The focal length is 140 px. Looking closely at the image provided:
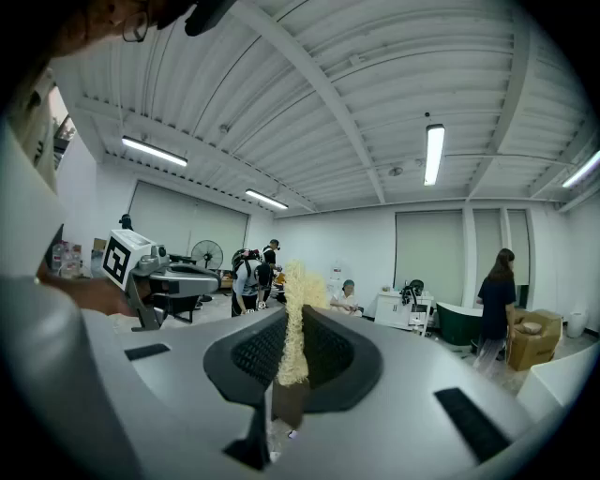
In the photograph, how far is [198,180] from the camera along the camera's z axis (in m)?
2.97

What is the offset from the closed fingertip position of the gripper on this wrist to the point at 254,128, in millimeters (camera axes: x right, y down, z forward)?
(-609, -1473, 1431)

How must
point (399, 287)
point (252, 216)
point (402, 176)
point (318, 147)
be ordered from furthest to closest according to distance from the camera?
point (252, 216) → point (399, 287) → point (402, 176) → point (318, 147)

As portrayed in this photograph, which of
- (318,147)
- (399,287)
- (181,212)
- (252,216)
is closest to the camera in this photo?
(318,147)

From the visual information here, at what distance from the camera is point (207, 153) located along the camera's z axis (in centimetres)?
179.8

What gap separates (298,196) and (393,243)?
2511 millimetres

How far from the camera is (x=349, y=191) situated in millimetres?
3016

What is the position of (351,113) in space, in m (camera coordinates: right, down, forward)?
(0.551, -1.356, 1.212)

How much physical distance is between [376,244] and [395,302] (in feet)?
4.48

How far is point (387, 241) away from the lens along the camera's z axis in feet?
9.57

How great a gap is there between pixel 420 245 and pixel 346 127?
2.81 metres

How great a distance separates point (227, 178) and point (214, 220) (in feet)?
4.94

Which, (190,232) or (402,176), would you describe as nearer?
(402,176)

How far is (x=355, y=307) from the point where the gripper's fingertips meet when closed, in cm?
266.7

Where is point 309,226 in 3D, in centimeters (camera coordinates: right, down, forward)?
(26.3, -30.7, 427.3)

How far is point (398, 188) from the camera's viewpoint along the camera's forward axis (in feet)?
8.15

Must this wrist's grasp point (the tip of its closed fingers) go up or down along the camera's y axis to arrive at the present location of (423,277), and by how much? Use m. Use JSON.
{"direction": "down", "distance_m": 0.806}

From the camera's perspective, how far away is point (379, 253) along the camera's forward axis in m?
2.98

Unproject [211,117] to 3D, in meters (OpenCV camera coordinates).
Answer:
(-1.154, -1.527, 1.292)

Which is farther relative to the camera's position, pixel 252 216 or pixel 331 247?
pixel 252 216

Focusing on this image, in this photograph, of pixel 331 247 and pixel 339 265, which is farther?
pixel 331 247

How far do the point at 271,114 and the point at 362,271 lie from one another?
340.1cm

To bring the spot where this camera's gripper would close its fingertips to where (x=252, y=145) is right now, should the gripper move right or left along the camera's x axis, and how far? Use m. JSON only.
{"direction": "left", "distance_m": 0.734}

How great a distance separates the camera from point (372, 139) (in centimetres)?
150.5

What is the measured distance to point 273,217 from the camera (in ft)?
17.01

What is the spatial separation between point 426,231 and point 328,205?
249.0cm

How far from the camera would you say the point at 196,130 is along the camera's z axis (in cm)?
146.6
